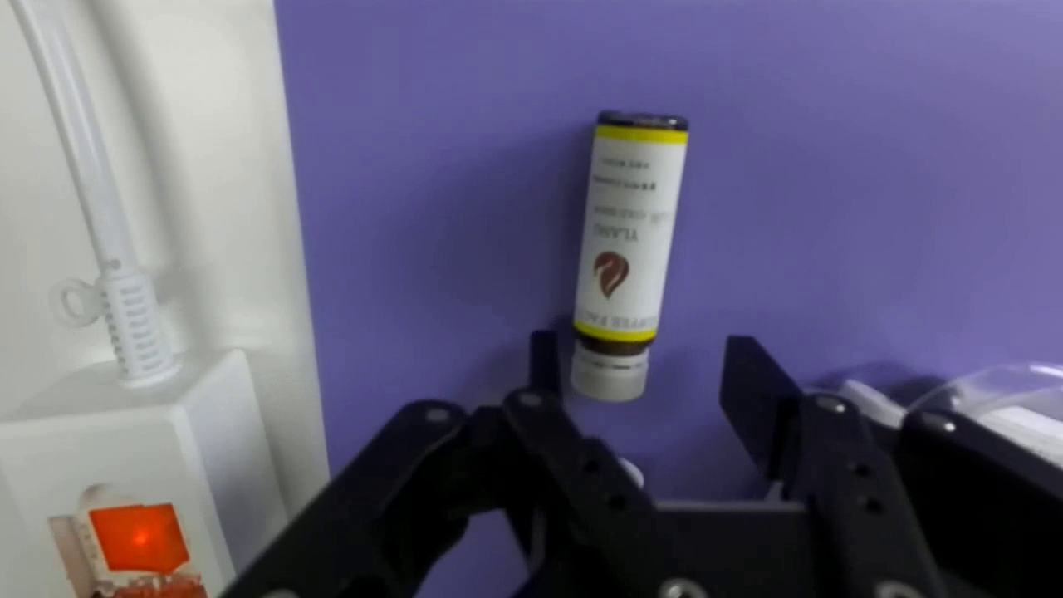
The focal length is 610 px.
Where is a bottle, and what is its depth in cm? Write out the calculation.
Location: (640, 139)
Edge pixels: (603, 399), (644, 114)
Size in the image = √((644 − 603)² + (399 − 114)²) = 288 px
Real size ≈ 8.0 cm
Depth = focal length × real size / size in the image = 610 × 8.0 / 288 = 16.9 cm
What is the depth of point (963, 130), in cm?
17.7
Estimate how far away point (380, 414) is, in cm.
19.3
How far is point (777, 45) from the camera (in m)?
0.167
